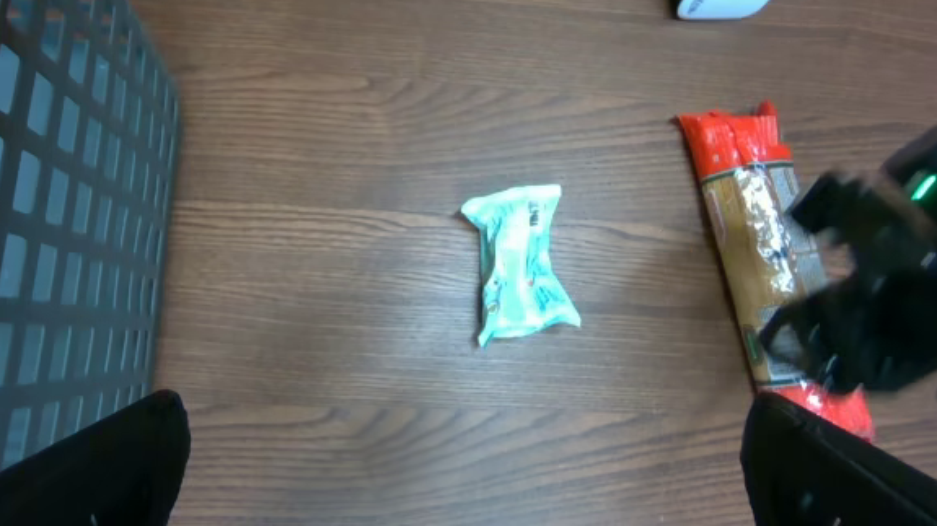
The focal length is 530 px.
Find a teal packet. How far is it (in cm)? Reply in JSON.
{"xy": [528, 305], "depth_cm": 42.4}
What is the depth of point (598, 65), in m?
0.502
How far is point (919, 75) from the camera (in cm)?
54.0
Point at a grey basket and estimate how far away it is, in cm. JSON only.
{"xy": [54, 87], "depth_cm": 24.4}
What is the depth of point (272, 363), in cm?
41.8
